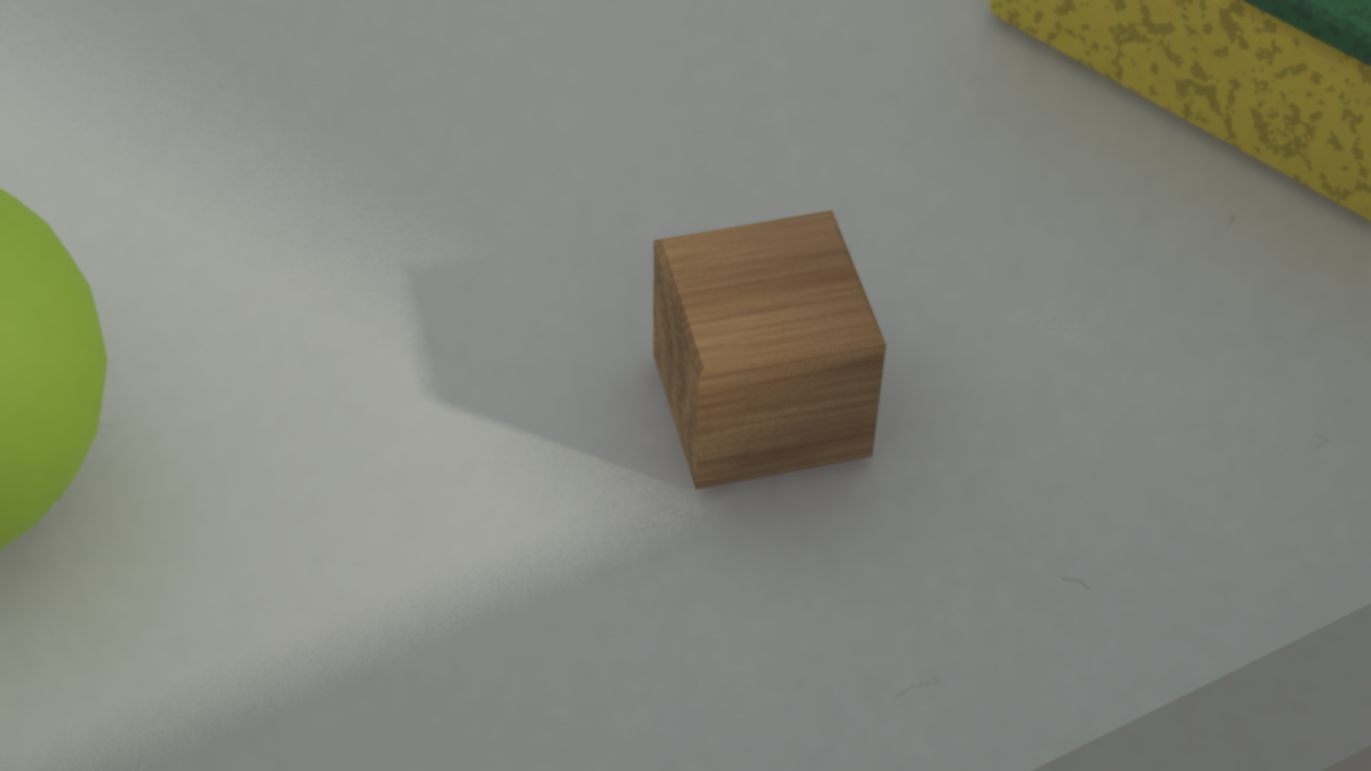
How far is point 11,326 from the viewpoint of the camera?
1.000ft

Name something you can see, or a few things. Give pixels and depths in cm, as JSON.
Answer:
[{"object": "block", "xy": [766, 348], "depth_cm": 32.8}]

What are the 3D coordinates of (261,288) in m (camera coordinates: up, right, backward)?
(0.016, -0.068, -0.372)

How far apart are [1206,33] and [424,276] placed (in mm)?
135

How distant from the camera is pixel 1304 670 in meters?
0.238

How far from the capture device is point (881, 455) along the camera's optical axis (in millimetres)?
351

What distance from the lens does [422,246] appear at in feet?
1.241

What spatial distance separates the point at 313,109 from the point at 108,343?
6.1cm

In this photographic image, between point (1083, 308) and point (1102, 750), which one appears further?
point (1083, 308)

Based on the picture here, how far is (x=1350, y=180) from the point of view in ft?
1.248

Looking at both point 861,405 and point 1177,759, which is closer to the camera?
point 1177,759

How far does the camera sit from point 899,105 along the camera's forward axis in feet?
1.319

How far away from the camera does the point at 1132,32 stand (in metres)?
0.394

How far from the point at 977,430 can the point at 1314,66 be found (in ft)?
0.271

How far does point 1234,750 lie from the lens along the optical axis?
232 mm

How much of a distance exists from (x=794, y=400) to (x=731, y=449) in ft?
0.042

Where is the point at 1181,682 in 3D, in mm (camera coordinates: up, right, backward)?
(-42, 70, -326)

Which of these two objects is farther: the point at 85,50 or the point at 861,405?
the point at 85,50
